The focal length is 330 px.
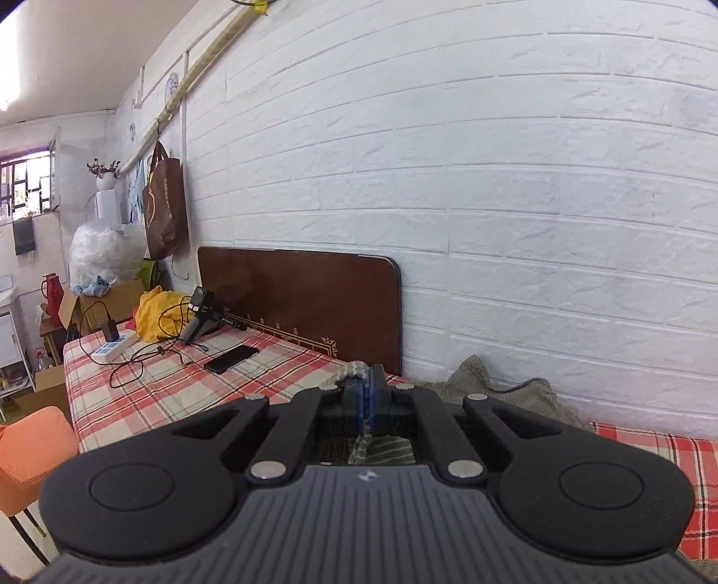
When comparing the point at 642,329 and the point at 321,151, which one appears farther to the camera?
the point at 321,151

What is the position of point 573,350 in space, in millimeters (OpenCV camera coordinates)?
(340, 91, 477)

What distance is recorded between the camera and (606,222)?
0.400 meters

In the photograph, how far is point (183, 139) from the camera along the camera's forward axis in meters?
1.046

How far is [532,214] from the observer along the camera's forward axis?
469 mm

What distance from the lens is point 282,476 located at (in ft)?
0.179

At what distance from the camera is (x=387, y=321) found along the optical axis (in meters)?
0.674

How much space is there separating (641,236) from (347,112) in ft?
1.927

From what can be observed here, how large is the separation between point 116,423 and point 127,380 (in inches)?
7.81

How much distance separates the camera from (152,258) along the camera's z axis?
1206 millimetres

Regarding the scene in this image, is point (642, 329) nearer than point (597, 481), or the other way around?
point (597, 481)

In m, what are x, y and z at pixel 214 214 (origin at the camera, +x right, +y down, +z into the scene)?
(-0.515, -0.272, 1.012)

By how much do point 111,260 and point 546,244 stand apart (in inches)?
63.34

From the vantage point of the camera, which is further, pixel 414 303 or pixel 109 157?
pixel 109 157

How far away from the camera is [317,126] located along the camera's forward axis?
66.9cm

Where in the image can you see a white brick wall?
(494,202)

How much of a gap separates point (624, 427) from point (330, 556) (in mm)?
639

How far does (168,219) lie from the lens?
1.033 metres
